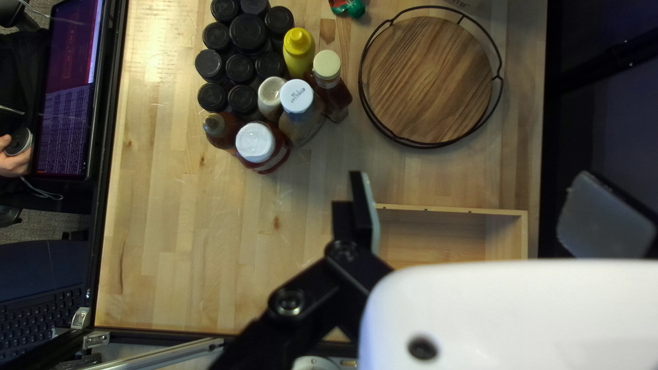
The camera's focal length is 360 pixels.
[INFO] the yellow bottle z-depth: 49.8 centimeters
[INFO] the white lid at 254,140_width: 5.5 centimeters
